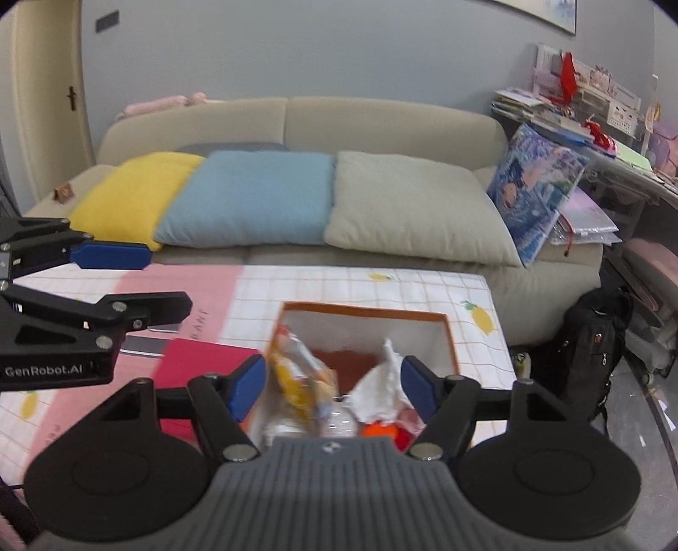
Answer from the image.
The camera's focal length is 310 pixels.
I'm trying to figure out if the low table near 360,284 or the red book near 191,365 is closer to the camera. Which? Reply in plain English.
The closer one is the red book.
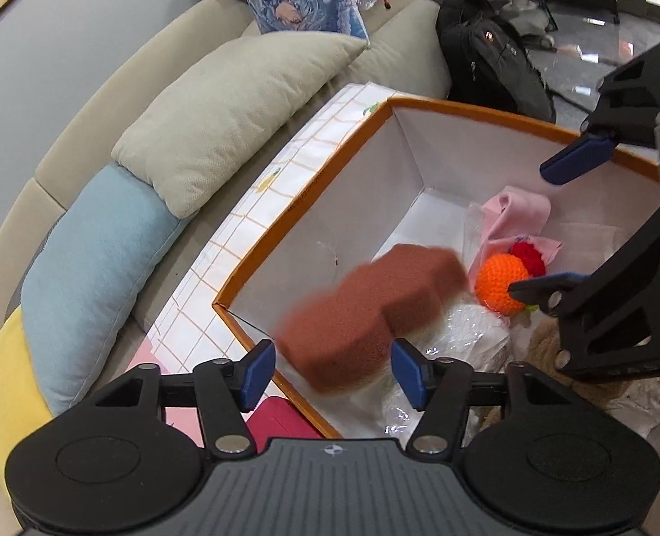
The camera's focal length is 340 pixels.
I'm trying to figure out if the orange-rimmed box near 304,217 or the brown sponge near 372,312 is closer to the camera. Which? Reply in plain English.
The closer one is the brown sponge.
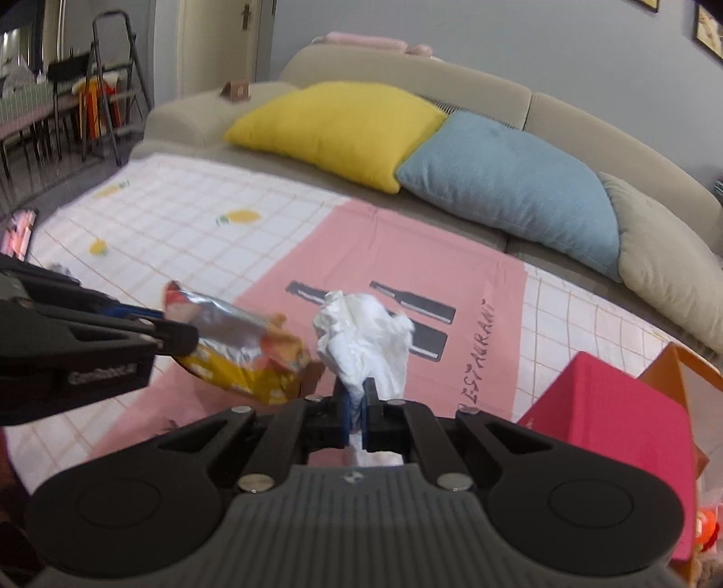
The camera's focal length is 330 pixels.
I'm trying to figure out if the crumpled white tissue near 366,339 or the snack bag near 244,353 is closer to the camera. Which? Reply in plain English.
The closer one is the crumpled white tissue.
